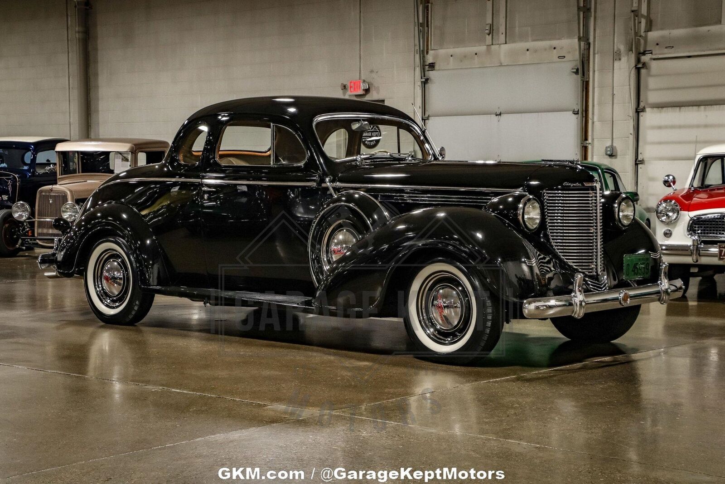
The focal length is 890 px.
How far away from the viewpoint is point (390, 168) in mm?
6676

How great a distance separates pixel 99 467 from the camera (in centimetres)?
371

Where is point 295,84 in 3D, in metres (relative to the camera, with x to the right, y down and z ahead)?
(-1.44, -3.38, 19.17)

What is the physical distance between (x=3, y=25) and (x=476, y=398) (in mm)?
22195

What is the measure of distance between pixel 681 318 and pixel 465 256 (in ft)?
11.6

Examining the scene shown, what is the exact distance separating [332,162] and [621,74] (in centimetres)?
1029

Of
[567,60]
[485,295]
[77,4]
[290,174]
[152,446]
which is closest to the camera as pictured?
[152,446]

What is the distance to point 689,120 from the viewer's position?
15148 mm

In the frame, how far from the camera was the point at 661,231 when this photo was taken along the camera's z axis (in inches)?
394

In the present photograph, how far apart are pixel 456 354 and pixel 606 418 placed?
4.76ft

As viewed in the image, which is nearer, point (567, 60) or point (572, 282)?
point (572, 282)

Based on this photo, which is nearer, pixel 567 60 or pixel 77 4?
pixel 567 60

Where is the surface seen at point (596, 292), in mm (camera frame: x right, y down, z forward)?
(1544, 336, 5910)

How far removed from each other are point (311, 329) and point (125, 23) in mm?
16106

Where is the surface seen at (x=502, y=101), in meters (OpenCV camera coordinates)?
(2.64, -2.65, 16.86)

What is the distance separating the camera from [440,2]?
17.5 m

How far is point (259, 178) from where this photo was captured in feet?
22.9

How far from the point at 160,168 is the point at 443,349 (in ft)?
10.2

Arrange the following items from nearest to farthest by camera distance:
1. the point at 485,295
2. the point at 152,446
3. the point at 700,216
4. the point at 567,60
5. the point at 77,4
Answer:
the point at 152,446 → the point at 485,295 → the point at 700,216 → the point at 567,60 → the point at 77,4

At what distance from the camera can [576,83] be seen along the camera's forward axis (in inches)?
633

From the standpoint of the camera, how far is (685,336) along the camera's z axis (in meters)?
7.23

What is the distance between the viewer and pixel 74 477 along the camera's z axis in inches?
141

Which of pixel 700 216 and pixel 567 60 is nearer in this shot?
pixel 700 216
